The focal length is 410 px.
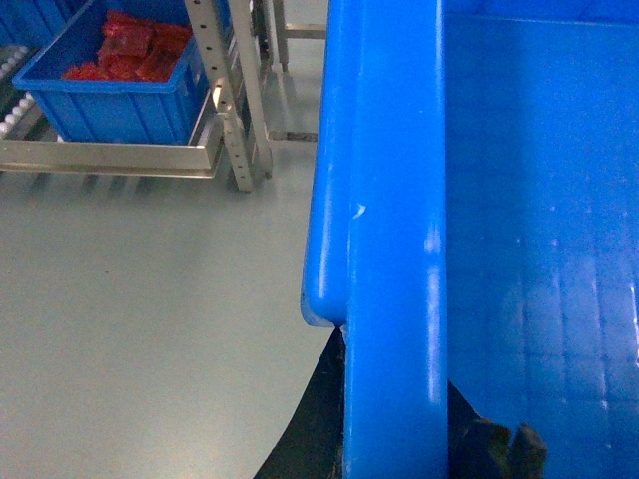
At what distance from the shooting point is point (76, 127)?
3.155 feet

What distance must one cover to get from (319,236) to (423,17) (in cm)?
4.3

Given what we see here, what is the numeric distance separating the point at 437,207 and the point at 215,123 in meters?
1.066

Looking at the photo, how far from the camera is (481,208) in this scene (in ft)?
0.760

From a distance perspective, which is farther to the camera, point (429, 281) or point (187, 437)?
point (187, 437)

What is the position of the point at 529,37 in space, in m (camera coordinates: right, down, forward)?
(0.132, -0.139, 0.263)

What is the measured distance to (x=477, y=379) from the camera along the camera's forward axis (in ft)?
0.680

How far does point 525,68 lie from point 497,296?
147 millimetres

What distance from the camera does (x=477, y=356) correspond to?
211 mm

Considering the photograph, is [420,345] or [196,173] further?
[196,173]

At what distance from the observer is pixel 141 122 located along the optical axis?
0.946 metres

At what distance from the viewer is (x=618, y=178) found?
0.236 m

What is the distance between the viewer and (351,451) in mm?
62

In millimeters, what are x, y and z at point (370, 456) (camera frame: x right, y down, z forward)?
(7, 33, 63)

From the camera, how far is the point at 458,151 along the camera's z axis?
0.240 metres

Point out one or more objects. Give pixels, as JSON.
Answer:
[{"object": "floor", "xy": [151, 329]}]

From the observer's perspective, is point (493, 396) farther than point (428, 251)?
Yes

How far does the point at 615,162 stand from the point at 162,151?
0.955m
